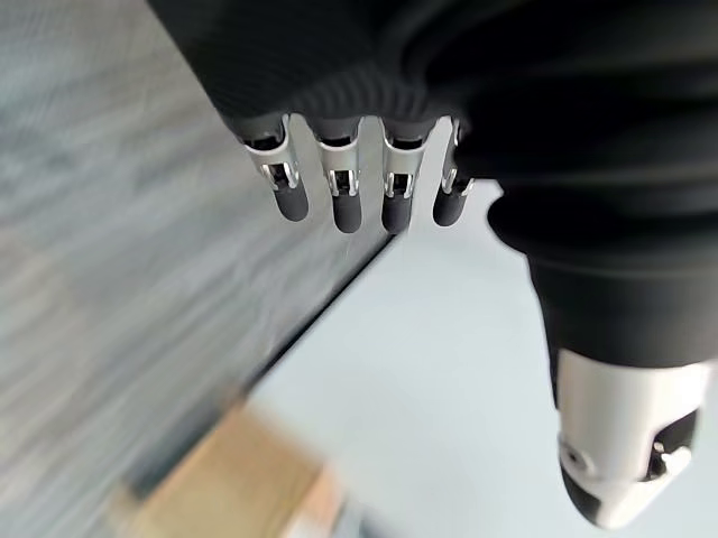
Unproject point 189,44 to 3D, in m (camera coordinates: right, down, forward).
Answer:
(-0.037, -0.050, 0.072)

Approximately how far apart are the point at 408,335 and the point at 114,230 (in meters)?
0.867

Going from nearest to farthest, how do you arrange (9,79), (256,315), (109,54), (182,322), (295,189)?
(295,189)
(9,79)
(109,54)
(182,322)
(256,315)

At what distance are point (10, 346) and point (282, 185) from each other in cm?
66.4

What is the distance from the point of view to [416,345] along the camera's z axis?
46.18 inches

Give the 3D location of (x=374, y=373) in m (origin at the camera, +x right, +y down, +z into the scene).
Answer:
(0.022, 0.268, 1.110)

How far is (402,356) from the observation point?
1146 mm

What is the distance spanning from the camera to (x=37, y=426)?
2.015 feet

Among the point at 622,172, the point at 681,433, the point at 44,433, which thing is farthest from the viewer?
the point at 44,433

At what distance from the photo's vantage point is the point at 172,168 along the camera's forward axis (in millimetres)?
674

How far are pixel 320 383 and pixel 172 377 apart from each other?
41.7 centimetres

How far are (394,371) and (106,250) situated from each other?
2.646 feet

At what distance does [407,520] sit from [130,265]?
2.746 ft

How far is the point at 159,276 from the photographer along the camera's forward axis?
2.392 feet

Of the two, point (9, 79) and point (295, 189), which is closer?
point (295, 189)

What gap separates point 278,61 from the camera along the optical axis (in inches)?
2.82

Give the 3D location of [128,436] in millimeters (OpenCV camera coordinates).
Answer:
(-542, 334, 798)

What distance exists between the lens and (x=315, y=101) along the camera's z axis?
0.260 feet

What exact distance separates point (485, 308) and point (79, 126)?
3.837 feet

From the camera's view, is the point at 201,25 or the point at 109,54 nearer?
the point at 201,25

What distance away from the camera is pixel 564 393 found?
0.340 ft

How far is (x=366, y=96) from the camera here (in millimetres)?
75

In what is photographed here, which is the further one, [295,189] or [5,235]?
[5,235]
